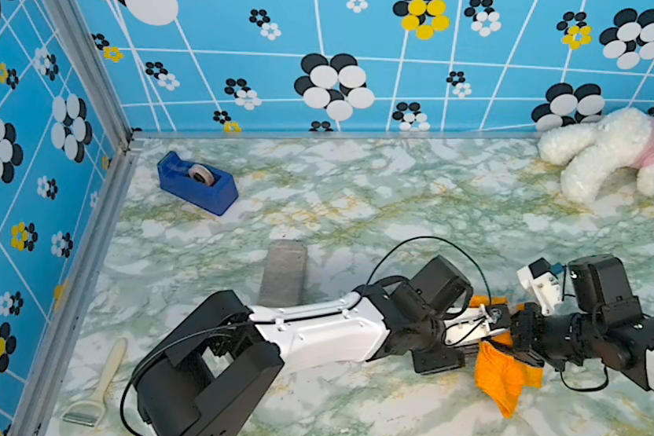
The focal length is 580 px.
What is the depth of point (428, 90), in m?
1.191
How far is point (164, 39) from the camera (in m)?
1.087
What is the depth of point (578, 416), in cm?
86.2
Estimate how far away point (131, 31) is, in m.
1.072
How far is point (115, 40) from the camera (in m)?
1.084
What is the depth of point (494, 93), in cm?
119.2
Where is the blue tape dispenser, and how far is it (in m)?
(214, 192), 1.056 m
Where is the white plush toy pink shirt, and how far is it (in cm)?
(652, 146), 108.1 cm
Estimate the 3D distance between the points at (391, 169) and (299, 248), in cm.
27.2
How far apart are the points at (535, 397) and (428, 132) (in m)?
0.598
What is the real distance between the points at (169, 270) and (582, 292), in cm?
68.5
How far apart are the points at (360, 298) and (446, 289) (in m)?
0.125
